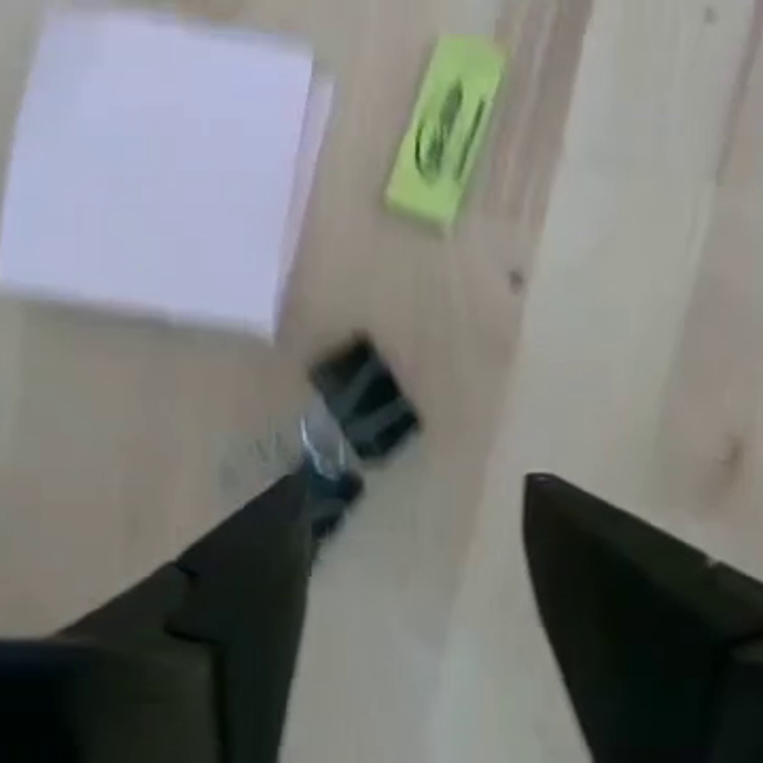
Input: How far forward of the tool tip is the small black binder clip at (357,414), along the tool axis?
Output: Around 0.081 metres to go.
Input: lateral delta fingertips to the small black binder clip at (357,414)
Output: Looks like 0.008 metres to the left.
